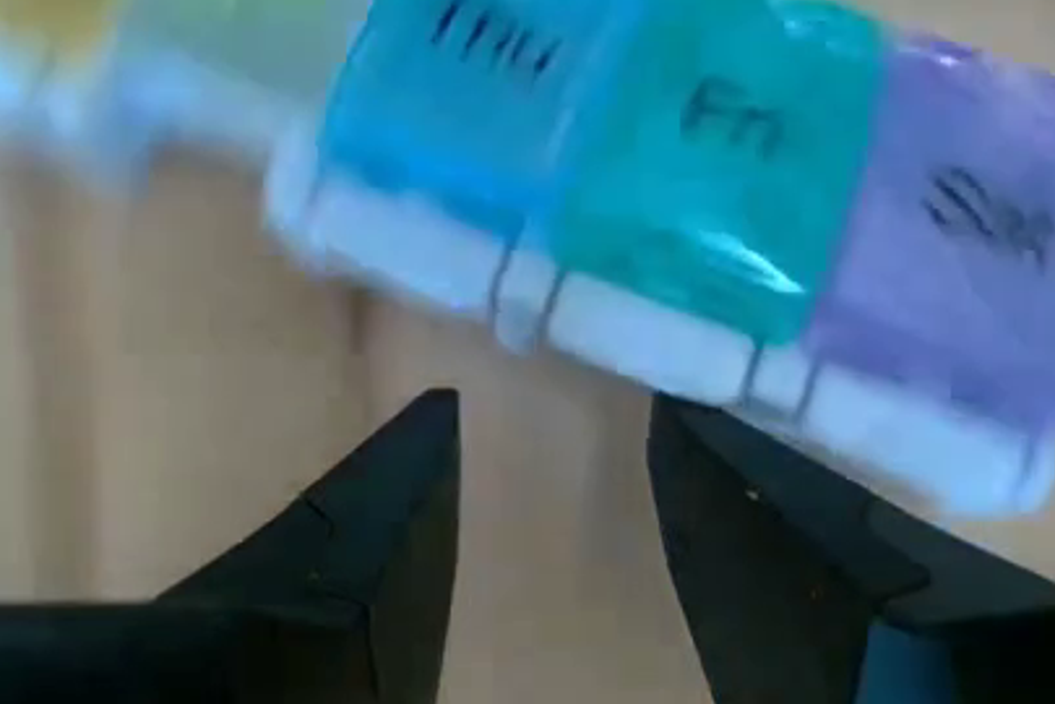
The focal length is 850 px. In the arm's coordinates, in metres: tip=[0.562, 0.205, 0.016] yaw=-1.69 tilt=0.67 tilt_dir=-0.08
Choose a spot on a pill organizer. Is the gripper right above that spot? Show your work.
Pill organizer: pixel (702, 191)
Spot straight below the gripper: (564, 442)
Error right in the picture: about 0.015 m
Error up in the picture: about 0.025 m
Picture right, in the arm's axes = (cos(yaw), sin(yaw)) = (cos(-1.69), sin(-1.69)) = (-0.119, -0.993)
Picture up, in the arm's axes = (-sin(yaw), cos(yaw)) = (0.993, -0.119)
Move = error right * picture right + error up * picture up = 0.015 * (-0.119, -0.993) + 0.025 * (0.993, -0.119) = (0.023, -0.018) m
Target = tip + move = (0.562, 0.205) + (0.023, -0.018) = (0.585, 0.187) m
Distance to move = sqrt(0.023^2 + (-0.018)^2) = 0.029 m
Lined up (within 0.02 m)? 0.029 >= 0.02, so no
